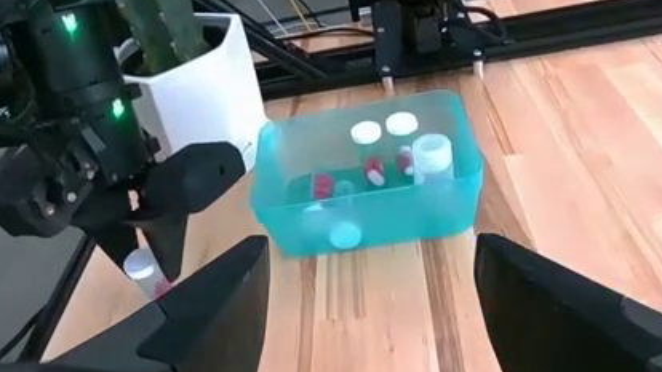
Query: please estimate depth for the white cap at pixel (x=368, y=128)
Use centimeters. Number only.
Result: 46.2
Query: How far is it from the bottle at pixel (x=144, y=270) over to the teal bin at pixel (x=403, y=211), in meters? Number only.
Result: 0.200
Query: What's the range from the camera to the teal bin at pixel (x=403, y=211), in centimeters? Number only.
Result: 40.2
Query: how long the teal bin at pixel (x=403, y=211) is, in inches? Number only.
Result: 7.2
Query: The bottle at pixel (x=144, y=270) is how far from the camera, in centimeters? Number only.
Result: 38.3
